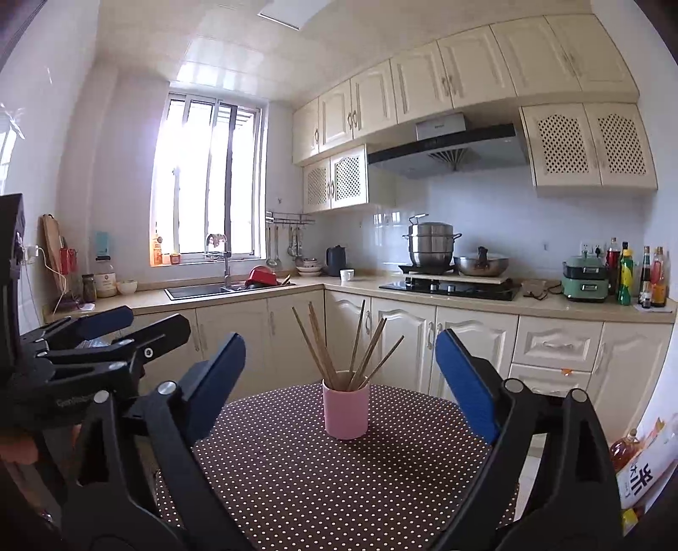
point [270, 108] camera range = 1.982 m
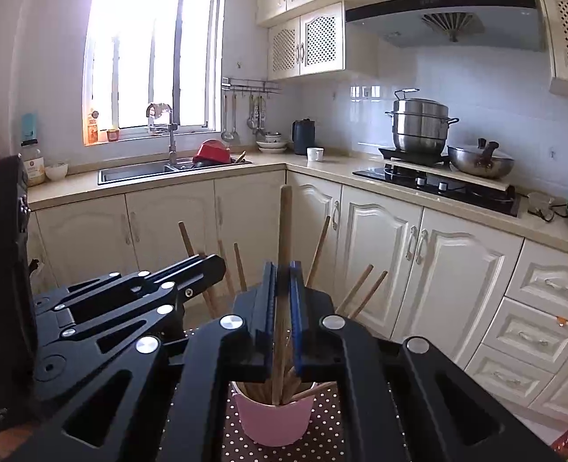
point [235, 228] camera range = 1.380 m
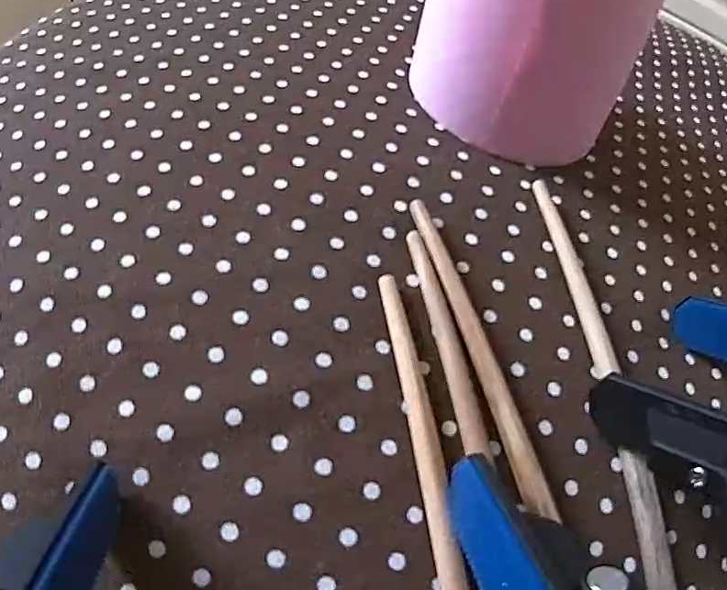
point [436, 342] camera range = 0.144 m
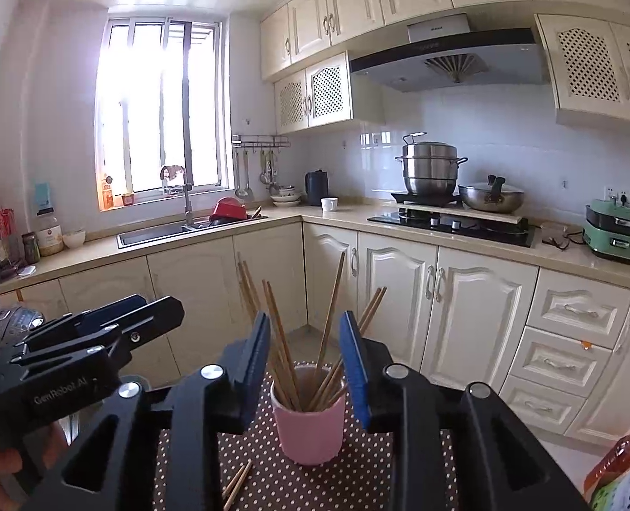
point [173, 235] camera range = 1.179 m
